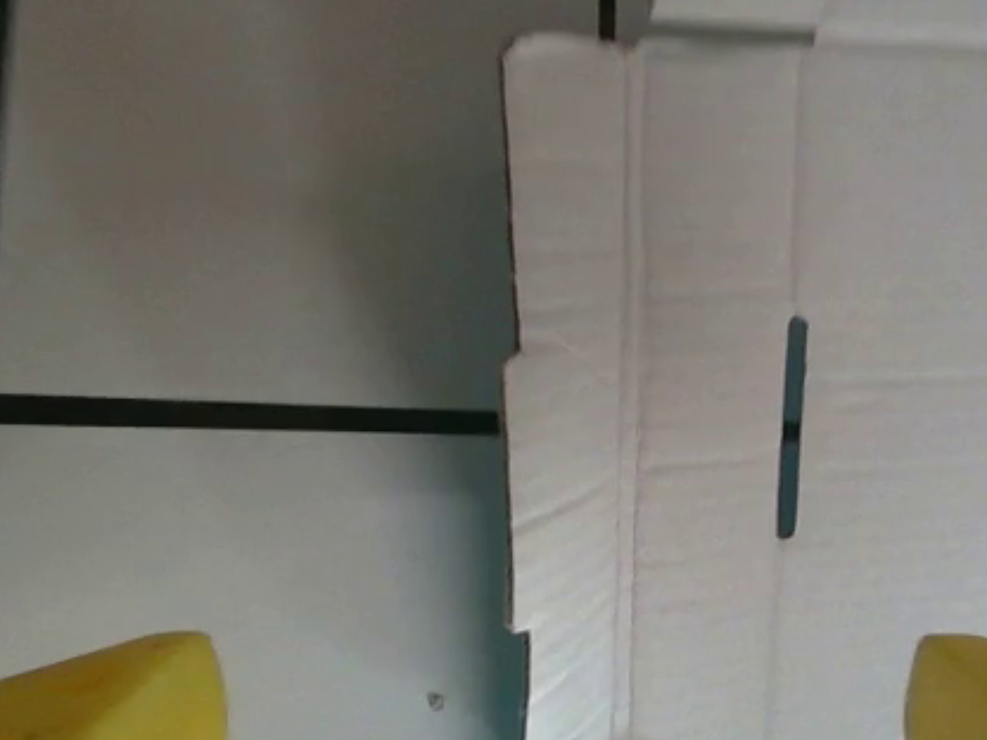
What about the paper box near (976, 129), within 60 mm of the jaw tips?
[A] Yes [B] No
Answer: [B]
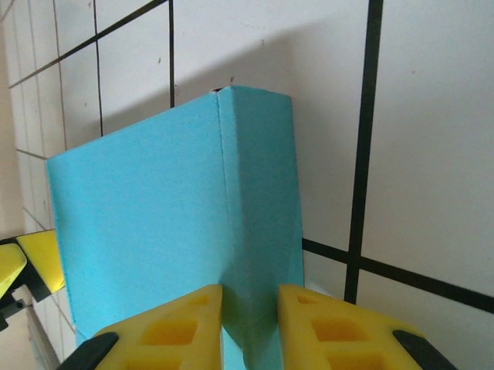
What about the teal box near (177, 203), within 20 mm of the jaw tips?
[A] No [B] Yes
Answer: [A]
